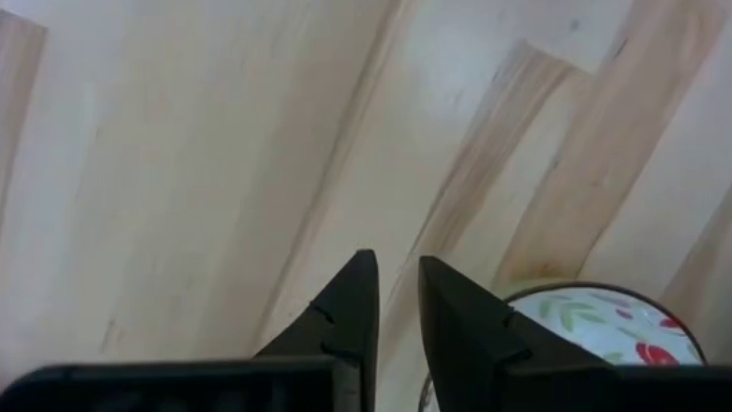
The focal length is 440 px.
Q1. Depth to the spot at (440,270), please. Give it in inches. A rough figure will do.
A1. 4

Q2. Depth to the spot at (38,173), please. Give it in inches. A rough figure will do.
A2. 8

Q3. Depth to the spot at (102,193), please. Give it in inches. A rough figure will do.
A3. 8

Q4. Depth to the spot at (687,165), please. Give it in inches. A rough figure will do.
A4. 9

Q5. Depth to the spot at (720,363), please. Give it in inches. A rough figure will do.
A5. 10

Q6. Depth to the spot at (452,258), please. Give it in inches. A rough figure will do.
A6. 9

